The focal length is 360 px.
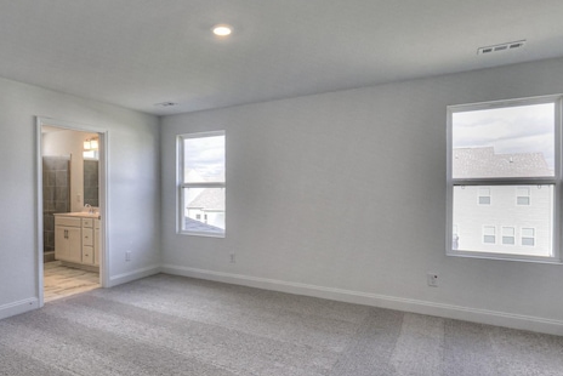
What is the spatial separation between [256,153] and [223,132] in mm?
615

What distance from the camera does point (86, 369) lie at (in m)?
2.37

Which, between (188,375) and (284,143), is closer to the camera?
(188,375)

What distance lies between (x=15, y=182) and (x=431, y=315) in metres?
4.43

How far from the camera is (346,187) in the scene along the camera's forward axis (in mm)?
4176

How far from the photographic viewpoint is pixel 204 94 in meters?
4.16

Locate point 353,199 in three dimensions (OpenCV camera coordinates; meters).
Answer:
(0.78, 0.13, 4.14)

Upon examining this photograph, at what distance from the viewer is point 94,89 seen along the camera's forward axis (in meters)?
3.80

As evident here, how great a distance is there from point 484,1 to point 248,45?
154cm

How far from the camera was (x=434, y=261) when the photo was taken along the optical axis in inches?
150

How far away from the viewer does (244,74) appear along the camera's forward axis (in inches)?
139

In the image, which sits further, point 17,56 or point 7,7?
point 17,56

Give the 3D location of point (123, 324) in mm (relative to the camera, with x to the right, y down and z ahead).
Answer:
(-1496, 1287, 3216)

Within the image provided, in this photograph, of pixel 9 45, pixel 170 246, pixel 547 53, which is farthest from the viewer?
pixel 170 246

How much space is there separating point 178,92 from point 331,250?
2527 millimetres

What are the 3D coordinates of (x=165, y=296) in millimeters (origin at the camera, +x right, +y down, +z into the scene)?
(-1383, 1290, 4116)

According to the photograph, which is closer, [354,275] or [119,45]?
[119,45]

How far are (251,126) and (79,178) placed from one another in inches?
138

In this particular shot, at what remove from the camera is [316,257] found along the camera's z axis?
4327 mm

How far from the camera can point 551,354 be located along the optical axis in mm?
3012

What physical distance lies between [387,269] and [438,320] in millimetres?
651

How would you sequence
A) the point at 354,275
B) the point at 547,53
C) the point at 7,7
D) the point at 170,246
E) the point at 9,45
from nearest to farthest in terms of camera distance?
the point at 7,7
the point at 9,45
the point at 547,53
the point at 354,275
the point at 170,246

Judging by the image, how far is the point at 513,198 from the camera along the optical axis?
3.61 meters
